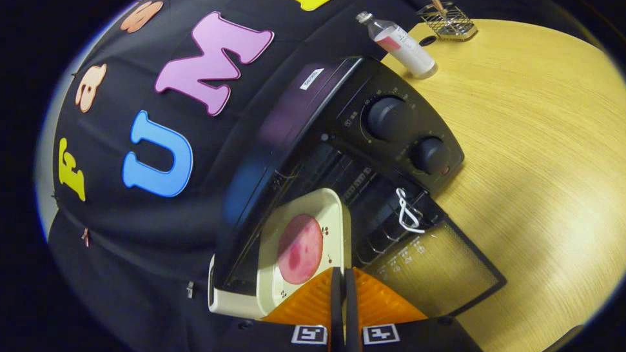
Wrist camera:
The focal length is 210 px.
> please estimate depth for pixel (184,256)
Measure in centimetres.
77.1 centimetres
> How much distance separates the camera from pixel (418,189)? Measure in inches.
7.8 inches
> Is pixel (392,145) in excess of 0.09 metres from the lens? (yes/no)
yes
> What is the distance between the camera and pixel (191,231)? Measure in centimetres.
77.0 centimetres
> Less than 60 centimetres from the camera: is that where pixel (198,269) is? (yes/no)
no
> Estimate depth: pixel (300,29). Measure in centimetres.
53.3 centimetres
